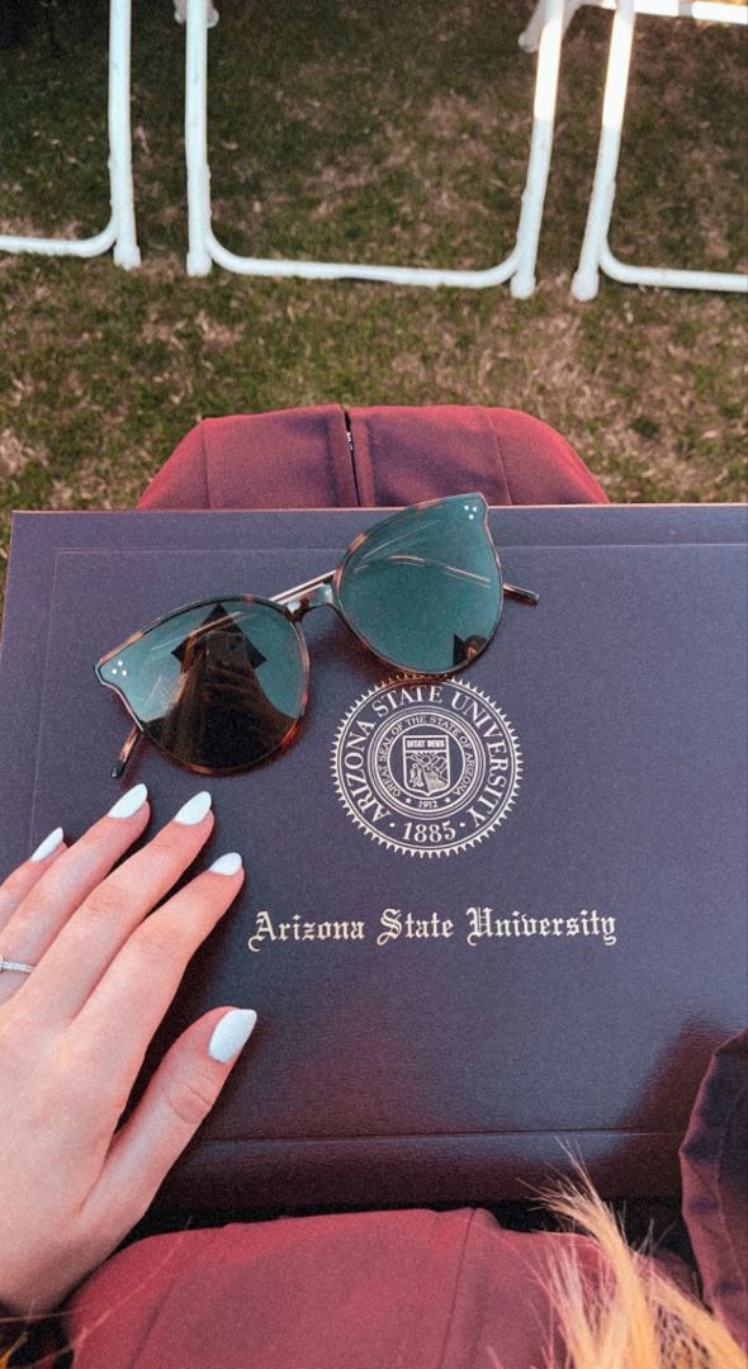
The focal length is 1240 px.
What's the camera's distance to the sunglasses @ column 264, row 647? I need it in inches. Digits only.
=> 16
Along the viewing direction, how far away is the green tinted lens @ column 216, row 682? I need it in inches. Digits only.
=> 16
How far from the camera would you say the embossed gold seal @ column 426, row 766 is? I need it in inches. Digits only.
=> 16
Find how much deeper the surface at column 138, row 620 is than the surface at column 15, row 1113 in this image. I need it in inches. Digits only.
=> 3
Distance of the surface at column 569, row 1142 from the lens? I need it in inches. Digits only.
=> 15
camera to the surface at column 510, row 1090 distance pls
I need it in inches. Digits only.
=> 15
